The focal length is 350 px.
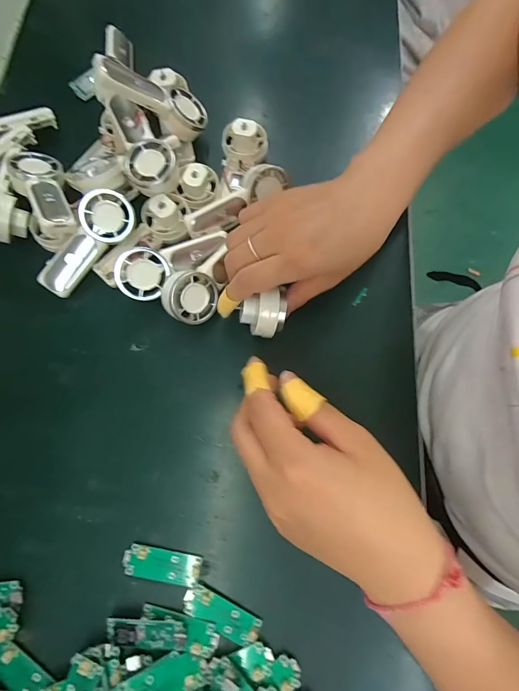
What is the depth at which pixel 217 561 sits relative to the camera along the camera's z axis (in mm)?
241

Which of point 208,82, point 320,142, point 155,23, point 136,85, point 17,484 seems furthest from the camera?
point 320,142

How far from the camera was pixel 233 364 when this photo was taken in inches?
11.57

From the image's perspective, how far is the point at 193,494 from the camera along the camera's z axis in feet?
0.82

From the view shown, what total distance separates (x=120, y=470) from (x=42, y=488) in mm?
56

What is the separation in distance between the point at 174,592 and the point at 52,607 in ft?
0.26

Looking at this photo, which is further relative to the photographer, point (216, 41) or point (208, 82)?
point (208, 82)

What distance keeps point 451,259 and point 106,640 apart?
0.49m

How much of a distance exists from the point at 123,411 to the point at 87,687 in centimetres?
16.3

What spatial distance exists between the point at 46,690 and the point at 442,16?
0.89 meters

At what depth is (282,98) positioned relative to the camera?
2.436 ft

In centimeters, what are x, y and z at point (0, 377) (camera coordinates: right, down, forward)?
(-20.0, 2.4, 27.0)

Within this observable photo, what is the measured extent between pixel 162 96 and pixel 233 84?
1.821ft

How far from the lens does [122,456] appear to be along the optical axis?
0.840 ft

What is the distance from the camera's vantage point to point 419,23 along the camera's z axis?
547mm

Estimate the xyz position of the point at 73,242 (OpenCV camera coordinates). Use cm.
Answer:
(-14.5, -8.0, 27.2)

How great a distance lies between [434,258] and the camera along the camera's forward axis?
1.435 ft

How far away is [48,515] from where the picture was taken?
244 mm

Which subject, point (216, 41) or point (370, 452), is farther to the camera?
point (216, 41)

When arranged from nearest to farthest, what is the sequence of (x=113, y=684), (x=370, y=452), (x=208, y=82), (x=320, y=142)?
(x=370, y=452) < (x=113, y=684) < (x=208, y=82) < (x=320, y=142)

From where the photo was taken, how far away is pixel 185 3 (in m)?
0.60

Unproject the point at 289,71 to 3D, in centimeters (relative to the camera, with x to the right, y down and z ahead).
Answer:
(5.8, -53.6, 68.2)

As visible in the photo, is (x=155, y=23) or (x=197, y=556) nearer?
(x=197, y=556)
